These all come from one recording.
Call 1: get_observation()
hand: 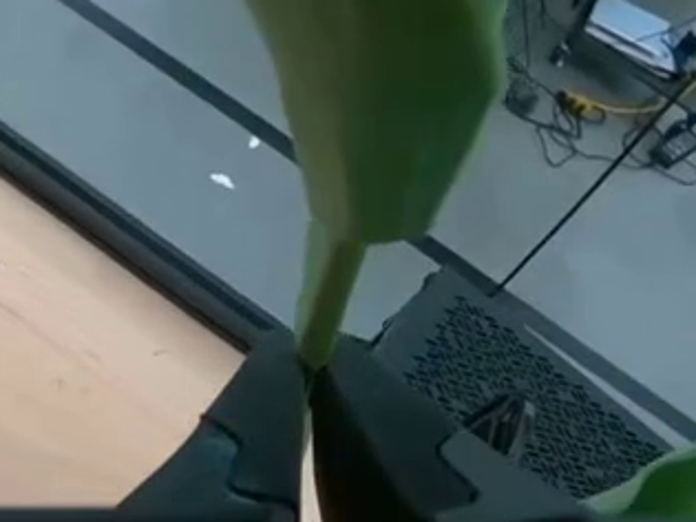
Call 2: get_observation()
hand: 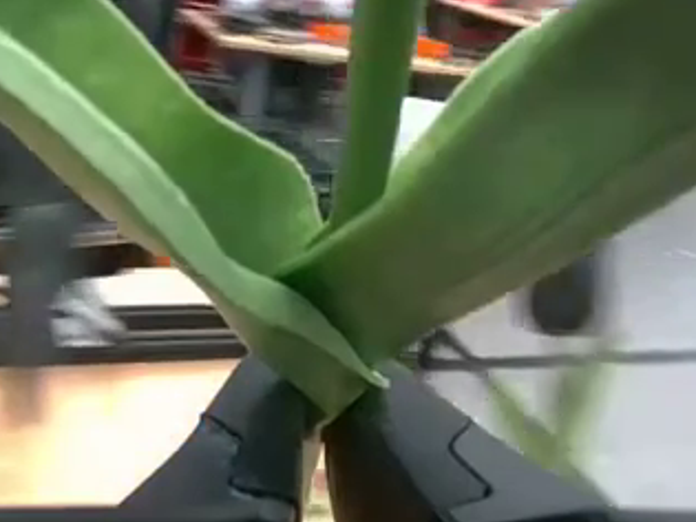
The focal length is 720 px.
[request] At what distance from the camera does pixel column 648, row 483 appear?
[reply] approximately 2.17 m
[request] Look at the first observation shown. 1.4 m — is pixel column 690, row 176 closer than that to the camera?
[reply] no
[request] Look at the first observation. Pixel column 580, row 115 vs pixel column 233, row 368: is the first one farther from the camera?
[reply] yes
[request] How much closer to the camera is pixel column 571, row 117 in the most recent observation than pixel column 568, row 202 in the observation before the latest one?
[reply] 2.20 m
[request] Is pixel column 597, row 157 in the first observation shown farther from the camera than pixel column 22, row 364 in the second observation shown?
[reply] yes
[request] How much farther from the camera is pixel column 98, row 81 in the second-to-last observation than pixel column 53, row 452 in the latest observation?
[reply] 1.10 m
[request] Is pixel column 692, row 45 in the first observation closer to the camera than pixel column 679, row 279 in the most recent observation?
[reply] yes
